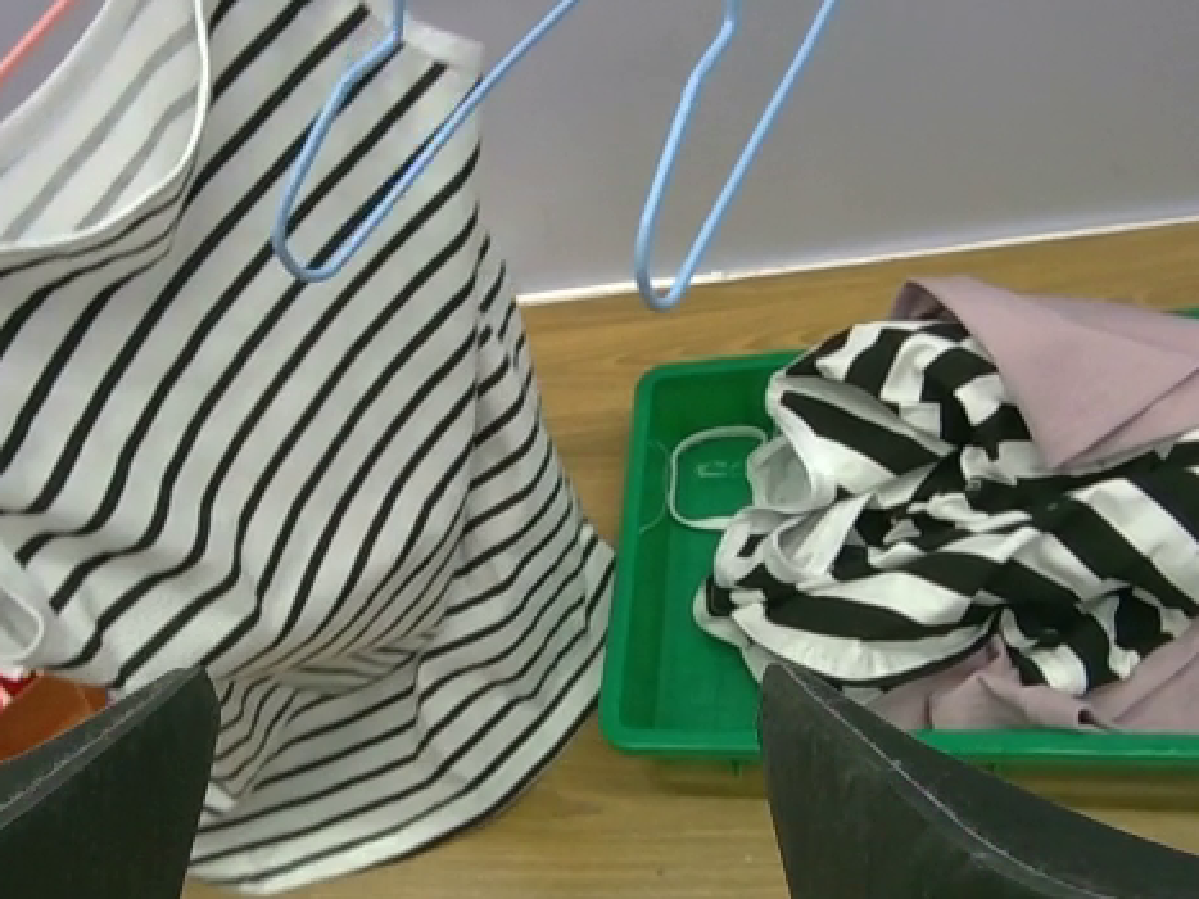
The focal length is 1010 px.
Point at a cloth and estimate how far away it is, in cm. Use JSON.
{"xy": [1015, 491], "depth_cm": 47.6}
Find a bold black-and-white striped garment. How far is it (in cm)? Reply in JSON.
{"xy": [160, 453], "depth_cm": 34.7}
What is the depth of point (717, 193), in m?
0.678
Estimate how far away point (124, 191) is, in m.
0.318
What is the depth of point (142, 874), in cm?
12.2
